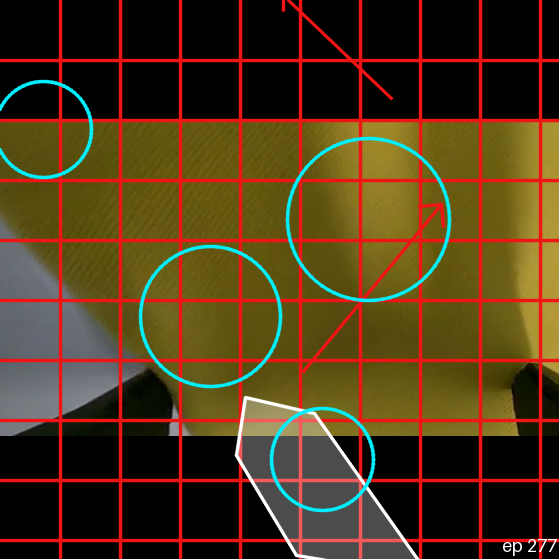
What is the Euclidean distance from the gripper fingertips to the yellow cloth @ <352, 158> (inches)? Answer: About 2.4 inches.
